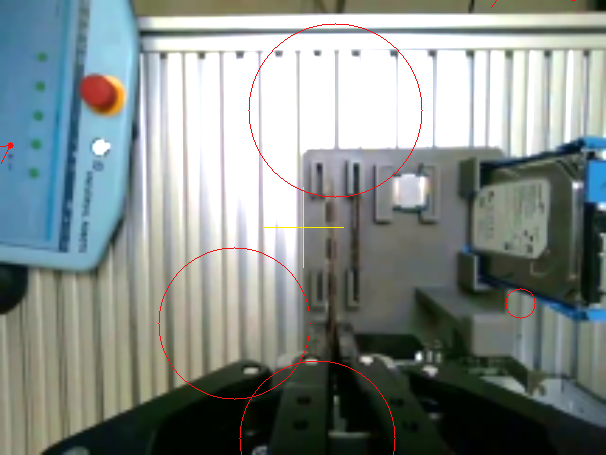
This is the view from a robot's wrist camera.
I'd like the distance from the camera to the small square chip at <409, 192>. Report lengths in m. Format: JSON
{"value_m": 0.374}
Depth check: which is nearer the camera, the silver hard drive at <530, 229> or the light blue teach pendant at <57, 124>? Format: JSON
{"value": "silver hard drive"}
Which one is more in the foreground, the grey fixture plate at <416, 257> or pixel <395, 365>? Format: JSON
{"value": "pixel <395, 365>"}
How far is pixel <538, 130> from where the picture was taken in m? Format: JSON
{"value_m": 0.385}
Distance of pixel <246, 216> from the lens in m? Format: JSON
{"value_m": 0.393}
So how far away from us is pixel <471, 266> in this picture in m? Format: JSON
{"value_m": 0.358}
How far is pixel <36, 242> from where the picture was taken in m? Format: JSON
{"value_m": 0.365}
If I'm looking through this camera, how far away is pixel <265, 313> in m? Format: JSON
{"value_m": 0.398}
